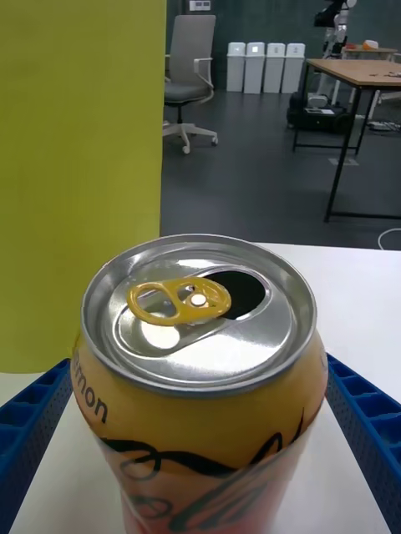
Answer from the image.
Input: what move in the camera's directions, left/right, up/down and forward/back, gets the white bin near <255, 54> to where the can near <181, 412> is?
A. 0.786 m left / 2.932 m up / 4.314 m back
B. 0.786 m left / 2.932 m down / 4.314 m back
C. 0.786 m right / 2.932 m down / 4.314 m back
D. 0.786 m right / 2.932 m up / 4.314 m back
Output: B. 0.786 m left / 2.932 m down / 4.314 m back
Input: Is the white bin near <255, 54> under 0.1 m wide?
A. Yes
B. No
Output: B. No
